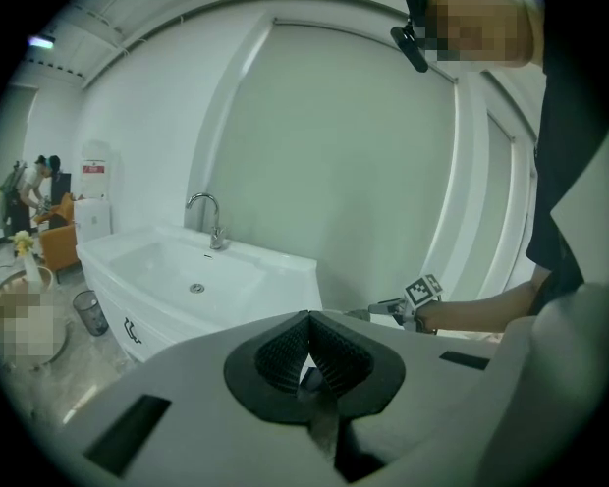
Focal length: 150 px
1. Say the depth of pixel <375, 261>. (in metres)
around 0.910 m
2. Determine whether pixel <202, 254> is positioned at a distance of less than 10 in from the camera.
no
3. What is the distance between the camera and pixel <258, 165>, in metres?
around 0.787 m
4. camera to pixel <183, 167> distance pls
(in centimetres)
around 64.0 cm
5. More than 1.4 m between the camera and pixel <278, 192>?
no
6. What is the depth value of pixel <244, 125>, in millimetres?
around 728 mm
